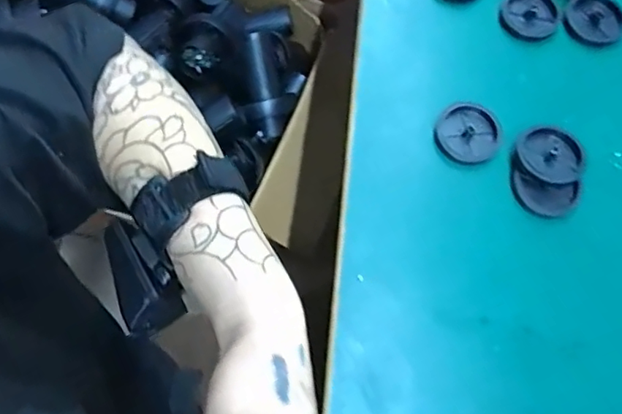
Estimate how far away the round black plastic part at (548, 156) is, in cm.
43.6
